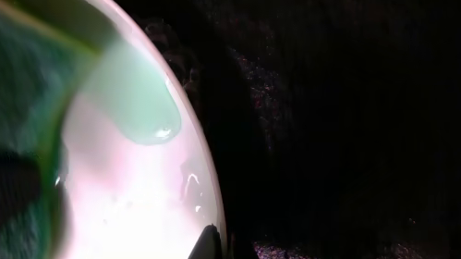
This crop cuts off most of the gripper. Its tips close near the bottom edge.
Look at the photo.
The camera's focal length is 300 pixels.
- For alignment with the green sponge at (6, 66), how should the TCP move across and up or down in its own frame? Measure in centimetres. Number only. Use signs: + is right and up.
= -7.0, 5.2
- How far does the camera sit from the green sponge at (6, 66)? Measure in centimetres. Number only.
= 9.7
